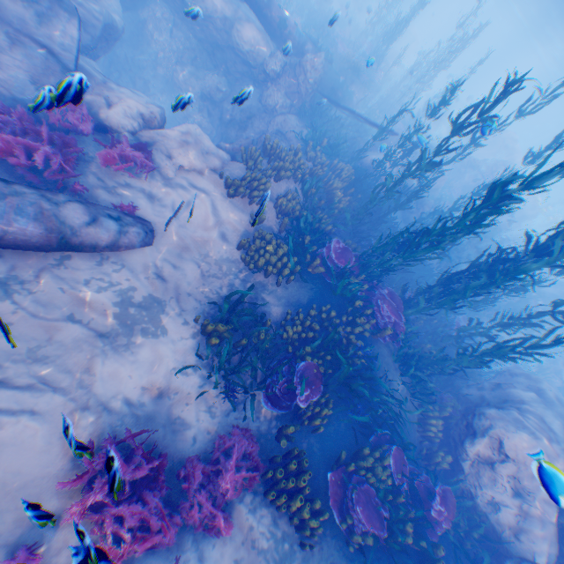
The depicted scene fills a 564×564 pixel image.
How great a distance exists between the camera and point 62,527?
4.22m

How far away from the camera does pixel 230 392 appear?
6672mm

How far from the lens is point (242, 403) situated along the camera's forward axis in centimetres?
671

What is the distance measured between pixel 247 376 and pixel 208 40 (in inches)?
678

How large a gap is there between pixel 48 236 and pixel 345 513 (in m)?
8.20

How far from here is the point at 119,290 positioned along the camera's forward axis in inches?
240

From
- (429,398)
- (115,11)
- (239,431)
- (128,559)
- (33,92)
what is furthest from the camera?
(115,11)

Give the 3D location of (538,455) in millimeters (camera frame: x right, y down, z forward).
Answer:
(2916, 1966, 3201)

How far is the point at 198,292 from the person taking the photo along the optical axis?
7.34 meters

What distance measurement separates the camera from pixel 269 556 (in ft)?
17.3

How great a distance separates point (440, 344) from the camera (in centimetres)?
1168

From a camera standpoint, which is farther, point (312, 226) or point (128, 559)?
point (312, 226)

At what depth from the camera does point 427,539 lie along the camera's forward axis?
6.87 m

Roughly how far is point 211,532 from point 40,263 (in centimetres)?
594

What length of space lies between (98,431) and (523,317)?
11514 mm

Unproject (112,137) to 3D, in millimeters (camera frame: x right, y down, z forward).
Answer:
(-4411, -3746, 7332)

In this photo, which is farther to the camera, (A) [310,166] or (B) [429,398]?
(A) [310,166]

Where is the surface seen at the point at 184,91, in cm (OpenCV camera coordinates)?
(-538, -1054, 1558)

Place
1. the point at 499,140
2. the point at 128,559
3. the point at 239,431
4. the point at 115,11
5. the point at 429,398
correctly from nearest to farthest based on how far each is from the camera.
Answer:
the point at 128,559 → the point at 239,431 → the point at 429,398 → the point at 115,11 → the point at 499,140

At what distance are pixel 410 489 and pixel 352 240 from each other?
27.9 ft

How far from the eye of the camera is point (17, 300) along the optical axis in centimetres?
507

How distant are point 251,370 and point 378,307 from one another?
4.55 m
